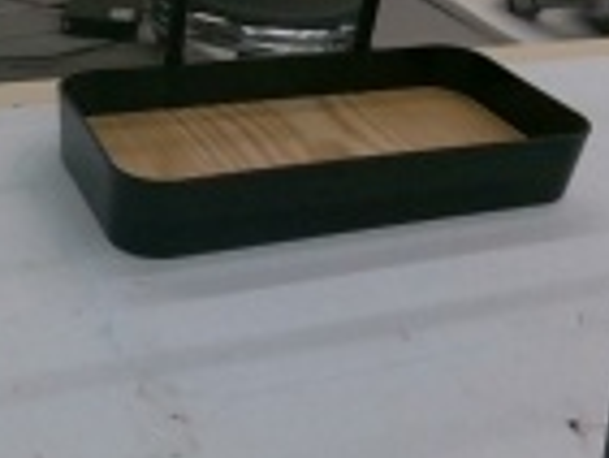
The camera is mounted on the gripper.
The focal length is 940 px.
Question: what depth is the surface at x=84, y=429 at
(Unit: m) Roughly is fine.
Answer: 0.25

Question: Does the surface at x=352, y=304 fall at a range of less than 0.4 m from the camera?
Answer: Yes

Question: What's the depth to the surface at x=53, y=144? (Unit: m) Roughly is fine.
Answer: 0.39

Question: At what distance from the camera does the surface at x=585, y=382 appear? (Unit: m) Roughly is fine.
Answer: 0.30

